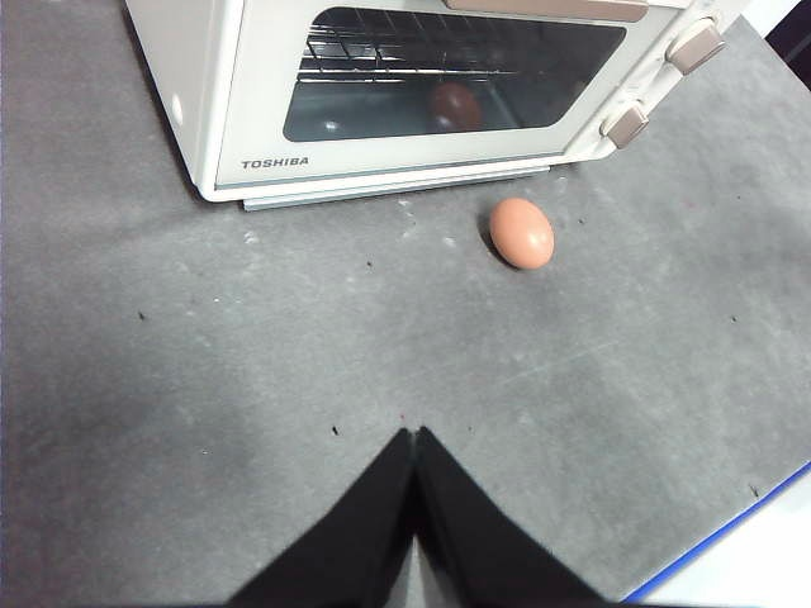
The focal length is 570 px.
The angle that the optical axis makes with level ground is 53°.
